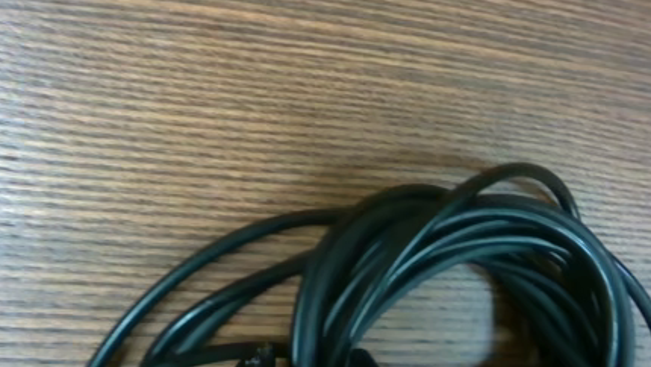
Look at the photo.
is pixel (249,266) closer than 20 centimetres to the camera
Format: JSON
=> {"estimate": true}
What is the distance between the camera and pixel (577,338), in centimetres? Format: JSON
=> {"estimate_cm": 11.8}
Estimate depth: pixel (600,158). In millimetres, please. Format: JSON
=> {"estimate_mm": 135}
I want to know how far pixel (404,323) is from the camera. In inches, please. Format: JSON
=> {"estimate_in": 4.6}
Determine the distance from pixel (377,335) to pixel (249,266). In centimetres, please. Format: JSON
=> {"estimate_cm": 3.5}
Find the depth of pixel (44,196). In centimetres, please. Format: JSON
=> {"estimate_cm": 9.9}
